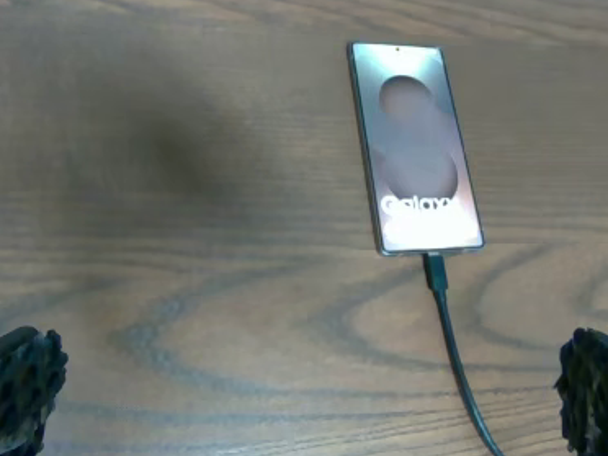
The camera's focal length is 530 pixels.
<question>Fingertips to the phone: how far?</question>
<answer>approx. 28.6 centimeters</answer>
